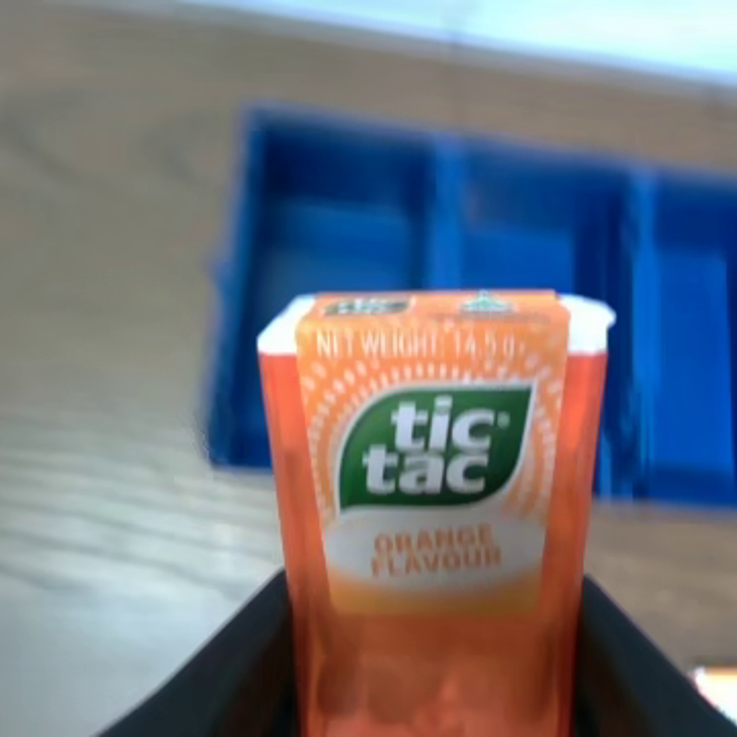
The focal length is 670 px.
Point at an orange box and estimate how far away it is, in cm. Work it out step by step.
Pixel: (432, 387)
Edge pixels: (281, 514), (588, 514)
Apparent size = 588 − 281 = 307 px
True size ≈ 3.5 cm
Depth = focal length × true size ÷ apparent size = 670 × 3.5 ÷ 307 = 7.6 cm
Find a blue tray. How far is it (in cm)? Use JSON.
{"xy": [379, 207], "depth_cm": 37.3}
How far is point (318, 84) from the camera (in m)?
0.40
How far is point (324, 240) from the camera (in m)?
0.37
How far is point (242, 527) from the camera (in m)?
0.34
